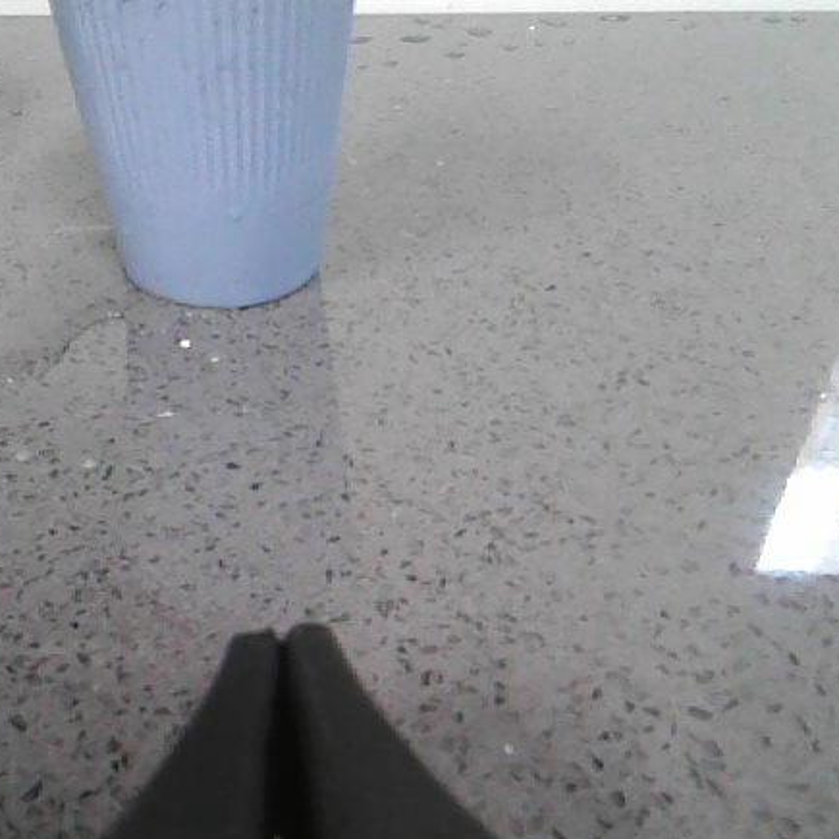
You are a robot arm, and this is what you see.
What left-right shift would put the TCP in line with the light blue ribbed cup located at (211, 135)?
1.6 centimetres left.
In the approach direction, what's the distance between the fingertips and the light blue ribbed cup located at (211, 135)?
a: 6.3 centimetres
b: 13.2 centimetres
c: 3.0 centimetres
b
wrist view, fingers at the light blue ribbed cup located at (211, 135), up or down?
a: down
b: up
b
